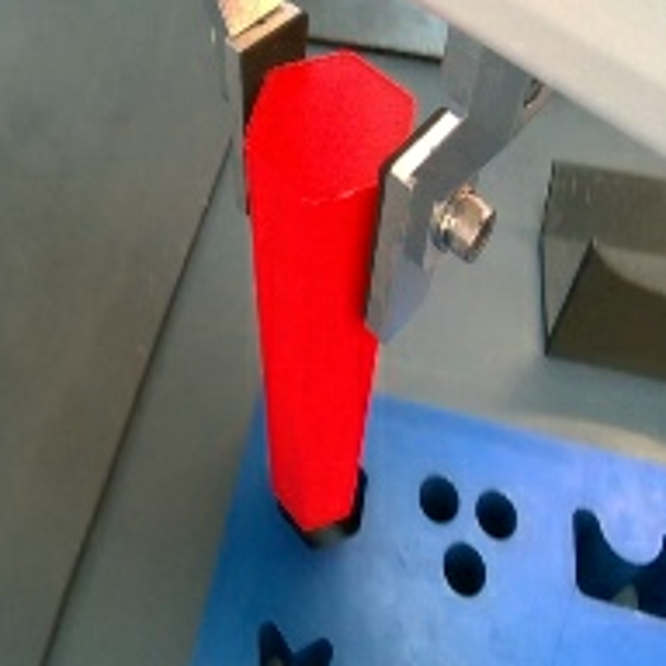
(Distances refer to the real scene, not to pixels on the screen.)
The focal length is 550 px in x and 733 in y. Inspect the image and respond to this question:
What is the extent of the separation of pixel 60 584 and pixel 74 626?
1.8 cm

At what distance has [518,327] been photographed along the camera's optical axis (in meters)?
0.37

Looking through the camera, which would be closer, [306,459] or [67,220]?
[306,459]

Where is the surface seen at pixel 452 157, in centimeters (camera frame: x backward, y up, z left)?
(-11.1, 2.6, -2.4)

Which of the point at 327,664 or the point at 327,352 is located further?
the point at 327,664

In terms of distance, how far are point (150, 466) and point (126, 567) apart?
46 mm

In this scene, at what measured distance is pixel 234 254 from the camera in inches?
15.33

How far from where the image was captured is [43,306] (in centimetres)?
29.0

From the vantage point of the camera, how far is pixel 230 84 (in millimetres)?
134

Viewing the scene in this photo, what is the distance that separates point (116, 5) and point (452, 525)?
34.6 centimetres

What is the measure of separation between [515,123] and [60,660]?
27.9 cm

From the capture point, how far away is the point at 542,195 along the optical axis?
1.405 ft

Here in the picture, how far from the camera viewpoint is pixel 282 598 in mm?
233

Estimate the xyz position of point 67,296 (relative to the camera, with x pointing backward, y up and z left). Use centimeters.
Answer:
(-30.3, 1.6, 15.3)

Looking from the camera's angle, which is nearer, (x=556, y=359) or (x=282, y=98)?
(x=282, y=98)

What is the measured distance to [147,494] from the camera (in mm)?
303

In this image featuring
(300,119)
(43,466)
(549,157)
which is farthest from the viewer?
(549,157)

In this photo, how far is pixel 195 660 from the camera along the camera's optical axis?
0.22 metres

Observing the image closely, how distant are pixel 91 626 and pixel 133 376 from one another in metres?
0.11

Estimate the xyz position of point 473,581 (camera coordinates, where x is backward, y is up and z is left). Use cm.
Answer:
(-25.5, -8.7, -6.5)

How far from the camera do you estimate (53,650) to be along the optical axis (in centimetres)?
26.3

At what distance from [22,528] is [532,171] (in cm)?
39.8

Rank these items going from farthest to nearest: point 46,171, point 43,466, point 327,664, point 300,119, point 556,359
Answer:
point 556,359 > point 46,171 > point 43,466 > point 327,664 > point 300,119
